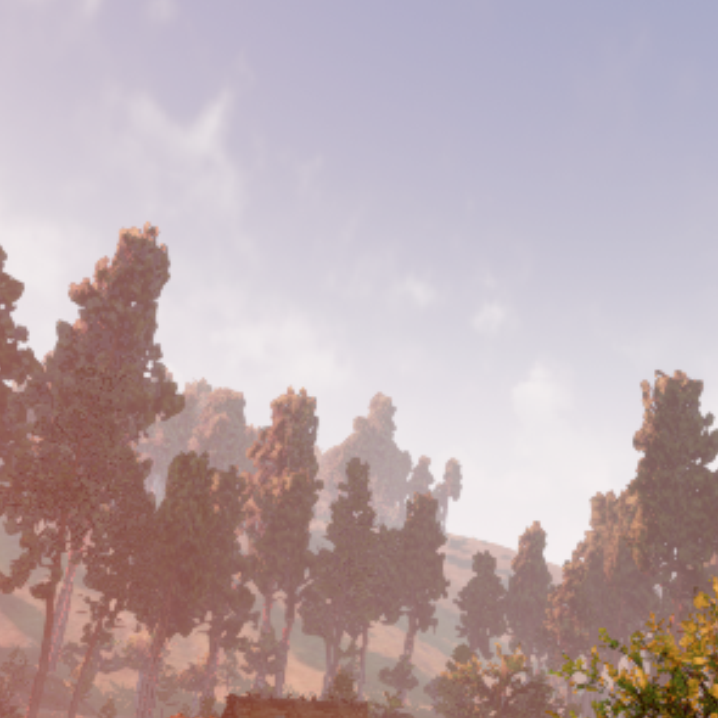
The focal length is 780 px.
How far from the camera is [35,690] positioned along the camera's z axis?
72.4 meters

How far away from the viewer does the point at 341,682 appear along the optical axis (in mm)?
75401

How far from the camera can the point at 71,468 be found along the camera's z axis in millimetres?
78541

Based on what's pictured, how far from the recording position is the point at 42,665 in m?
73.1

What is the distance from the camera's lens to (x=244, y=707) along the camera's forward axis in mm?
60552

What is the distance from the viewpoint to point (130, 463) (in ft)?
265
